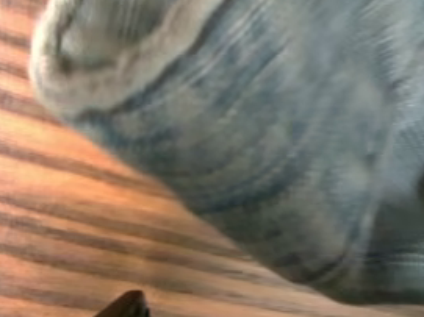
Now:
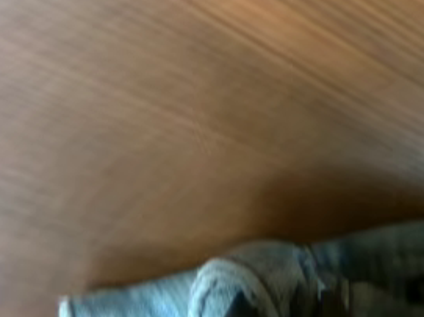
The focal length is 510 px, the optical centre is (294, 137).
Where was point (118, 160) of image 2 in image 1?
out of view
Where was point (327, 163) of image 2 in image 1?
out of view
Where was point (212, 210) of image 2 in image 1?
out of view
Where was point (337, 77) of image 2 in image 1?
out of view
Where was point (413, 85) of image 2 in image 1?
out of view
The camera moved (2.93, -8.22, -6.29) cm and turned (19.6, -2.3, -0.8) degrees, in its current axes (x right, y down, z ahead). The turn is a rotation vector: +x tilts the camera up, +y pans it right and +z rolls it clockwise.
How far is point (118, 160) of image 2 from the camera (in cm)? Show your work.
In image 1: out of view, so can't triangulate
Depth ~ 12.4 cm
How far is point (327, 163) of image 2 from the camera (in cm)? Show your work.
In image 1: out of view, so can't triangulate
Depth ~ 13.8 cm
